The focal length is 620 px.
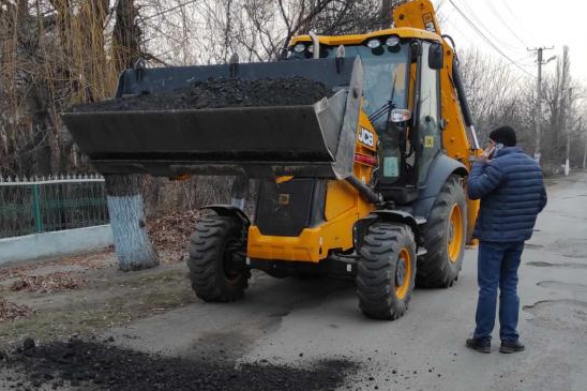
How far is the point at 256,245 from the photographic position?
6.20 m

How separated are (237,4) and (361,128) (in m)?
7.05

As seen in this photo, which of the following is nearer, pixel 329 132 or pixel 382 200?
pixel 329 132

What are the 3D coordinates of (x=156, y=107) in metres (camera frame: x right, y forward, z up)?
(-1.14, 5.14, 0.73)

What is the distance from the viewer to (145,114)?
16.7 ft

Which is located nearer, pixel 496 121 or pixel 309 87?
pixel 309 87

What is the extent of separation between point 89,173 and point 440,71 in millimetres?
6608

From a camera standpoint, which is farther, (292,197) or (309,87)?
(292,197)

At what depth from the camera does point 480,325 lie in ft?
17.4

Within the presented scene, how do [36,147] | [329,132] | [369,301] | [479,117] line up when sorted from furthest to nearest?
[479,117], [36,147], [369,301], [329,132]

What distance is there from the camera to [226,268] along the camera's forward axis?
6.92 m

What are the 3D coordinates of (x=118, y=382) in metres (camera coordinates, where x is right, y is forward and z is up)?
(-1.27, 4.48, -1.36)

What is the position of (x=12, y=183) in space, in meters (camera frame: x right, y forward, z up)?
(-4.35, 9.49, 0.18)

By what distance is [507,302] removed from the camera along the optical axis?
534 cm

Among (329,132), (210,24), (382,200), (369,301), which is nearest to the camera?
(329,132)

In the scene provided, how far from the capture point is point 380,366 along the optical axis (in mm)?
4927

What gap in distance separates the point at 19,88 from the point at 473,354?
7001 mm

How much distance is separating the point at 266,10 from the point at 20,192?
5766 millimetres

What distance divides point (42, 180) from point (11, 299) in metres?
3.34

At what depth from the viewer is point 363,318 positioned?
247 inches

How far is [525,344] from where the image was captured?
5.52 metres

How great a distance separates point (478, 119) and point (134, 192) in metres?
24.1

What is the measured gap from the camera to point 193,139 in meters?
5.12
